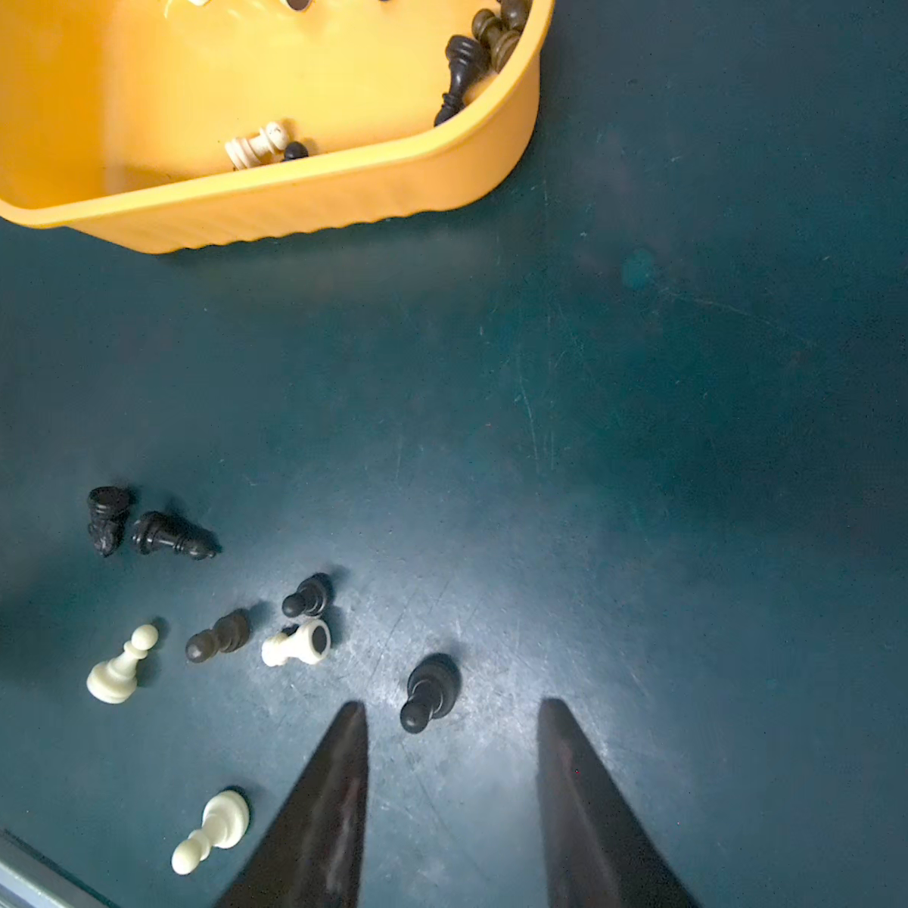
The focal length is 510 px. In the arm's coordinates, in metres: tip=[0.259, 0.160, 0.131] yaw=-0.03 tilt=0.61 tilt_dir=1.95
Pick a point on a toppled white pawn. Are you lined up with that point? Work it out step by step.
Toppled white pawn: at (227, 815)
Spot straight below the gripper: (515, 603)
Offset right in the image ≈ -0.132 m
Offset up in the image ≈ -0.098 m
Image right, in the arm's axes = (cos(yaw), sin(yaw)) = (cos(-0.03), sin(-0.03)) = (1.000, -0.030)
Image up, in the arm's axes = (-sin(yaw), cos(yaw)) = (0.030, 1.000)
Move = offset right × image right + offset up × image up = -0.132 × (1.000, -0.030) + (-0.098) × (0.030, 1.000) = (-0.135, -0.094) m
New position = tip + move = (0.259, 0.160) + (-0.135, -0.094) = (0.124, 0.066) m
Distance to move = √((-0.135)² + (-0.094)²) = 0.165 m
Lined up (within 0.02 m)? 0.165 ≥ 0.02, so no
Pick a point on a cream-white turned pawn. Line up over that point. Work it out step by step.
Cream-white turned pawn: at (111, 679)
Spot straight below the gripper: (515, 603)
Offset right in the image ≈ -0.195 m
Offset up in the image ≈ -0.044 m
Image right, in the arm's axes = (cos(yaw), sin(yaw)) = (cos(-0.03), sin(-0.03)) = (1.000, -0.030)
Image up, in the arm's axes = (-sin(yaw), cos(yaw)) = (0.030, 1.000)
Move = offset right × image right + offset up × image up = -0.195 × (1.000, -0.030) + (-0.044) × (0.030, 1.000) = (-0.196, -0.038) m
New position = tip + move = (0.259, 0.160) + (-0.196, -0.038) = (0.063, 0.122) m
Distance to move = √((-0.196)² + (-0.038)²) = 0.200 m
Lined up before the move (within 0.02 m)? 0.200 ≥ 0.02, so no
